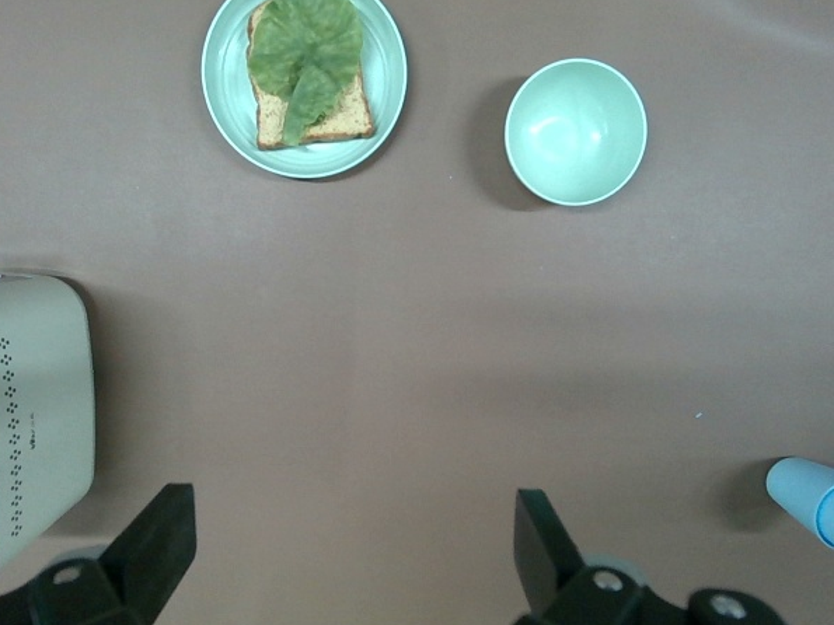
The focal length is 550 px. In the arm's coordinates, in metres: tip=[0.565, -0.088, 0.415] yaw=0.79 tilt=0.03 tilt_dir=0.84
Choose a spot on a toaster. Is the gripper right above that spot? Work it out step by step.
Toaster: pixel (16, 401)
Where the gripper would land: (370, 337)
Offset right in the picture ≈ -0.291 m
Offset up in the picture ≈ -0.029 m
Picture right, in the arm's axes = (cos(yaw), sin(yaw)) = (cos(0.79), sin(0.79)) = (0.704, 0.710)
Picture up, in the arm's axes = (-sin(yaw), cos(yaw)) = (-0.710, 0.704)
Move = offset right · picture right + offset up · picture up = -0.291 · (0.704, 0.710) + (-0.029) · (-0.710, 0.704) = (-0.184, -0.227) m
Target = tip + move = (0.565, -0.088) + (-0.184, -0.227) = (0.381, -0.315) m
Length of the move = √((-0.184)² + (-0.227)²) = 0.292 m
Lined up (within 0.02 m)? 0.292 ≥ 0.02, so no
